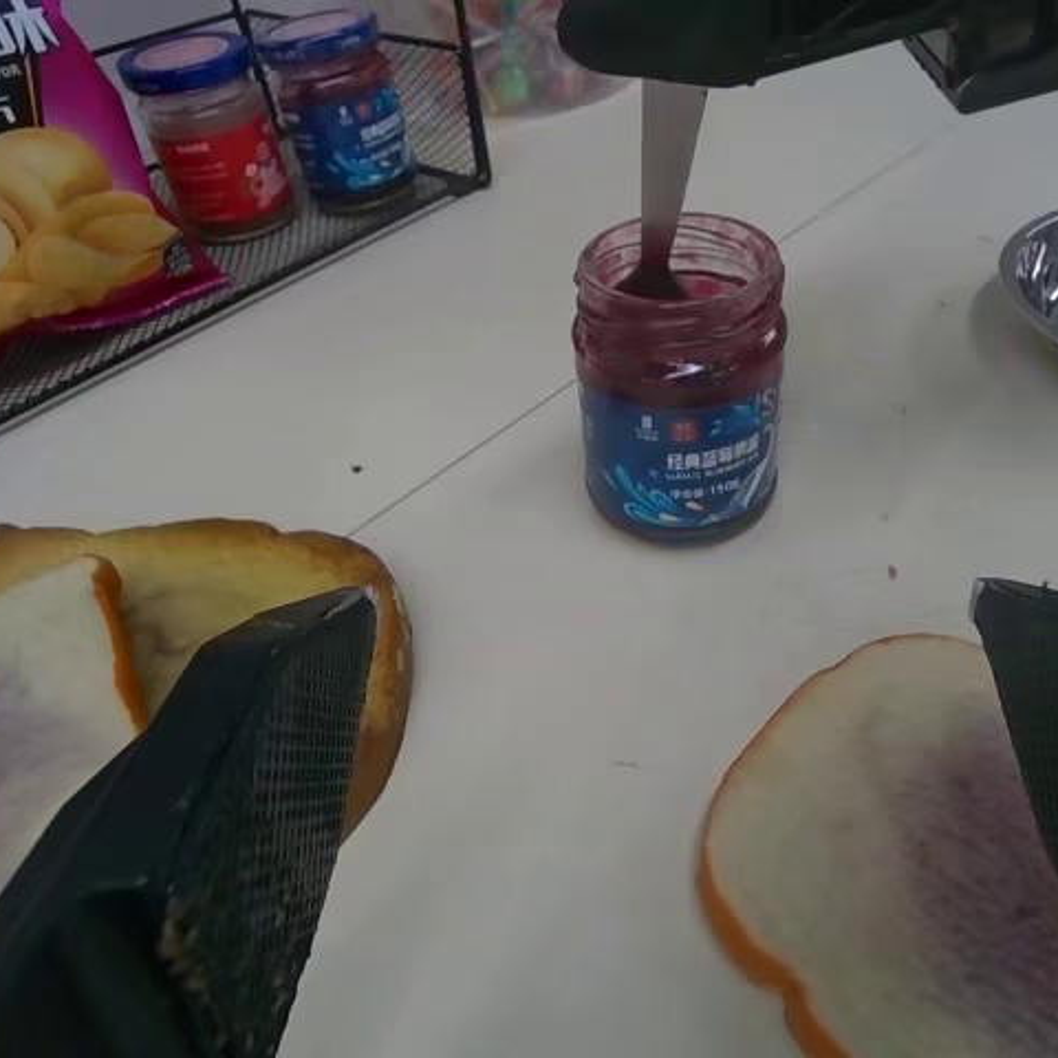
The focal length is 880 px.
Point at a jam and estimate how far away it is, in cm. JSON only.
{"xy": [682, 375], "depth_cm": 22.0}
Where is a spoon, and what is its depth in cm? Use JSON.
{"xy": [673, 109], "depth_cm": 18.7}
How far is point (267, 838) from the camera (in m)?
0.070
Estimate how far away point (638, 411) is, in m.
0.227
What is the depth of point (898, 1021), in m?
0.153
